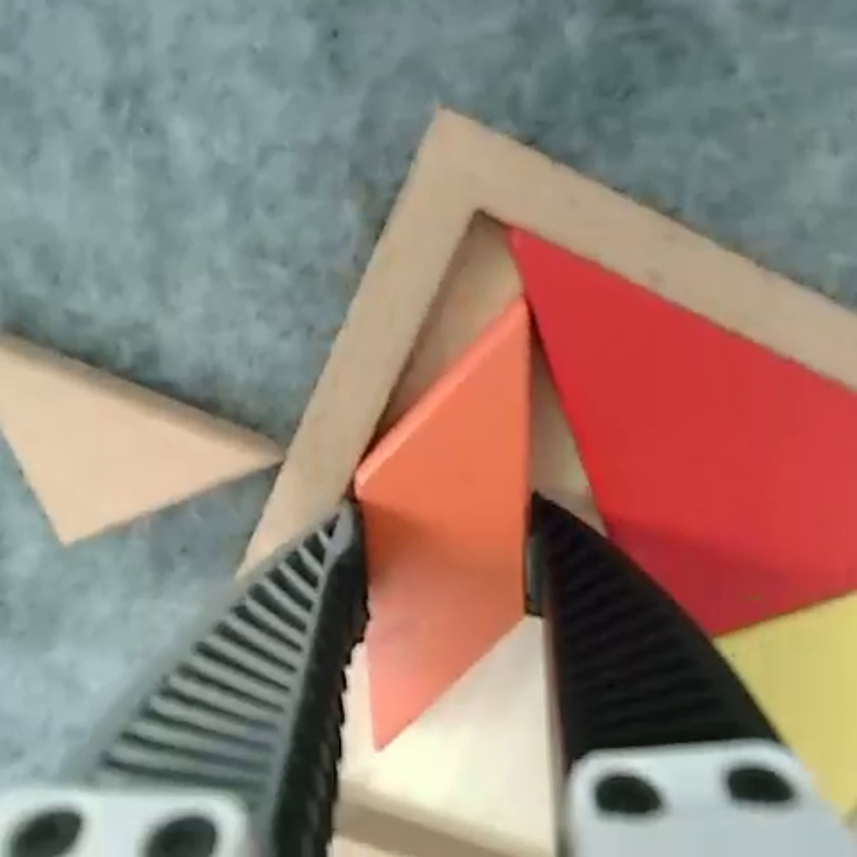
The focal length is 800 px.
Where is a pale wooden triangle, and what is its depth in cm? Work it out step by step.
Position in the image: (84, 438)
Edges: (59, 538), (122, 379)
Apparent span = √((122 - 59)² + (538 - 379)²) = 171 px
True span ≈ 2.6 cm
Distance = focal length · true span / apparent span = 800 · 2.6 / 171 = 12.2 cm
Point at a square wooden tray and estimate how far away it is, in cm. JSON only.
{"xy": [382, 329], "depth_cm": 11.7}
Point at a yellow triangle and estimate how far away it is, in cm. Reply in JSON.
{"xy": [850, 663], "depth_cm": 13.9}
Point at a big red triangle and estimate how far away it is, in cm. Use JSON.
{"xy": [743, 449], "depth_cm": 12.5}
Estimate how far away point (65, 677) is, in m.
0.14
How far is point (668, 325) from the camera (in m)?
0.12
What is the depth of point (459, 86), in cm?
11.3
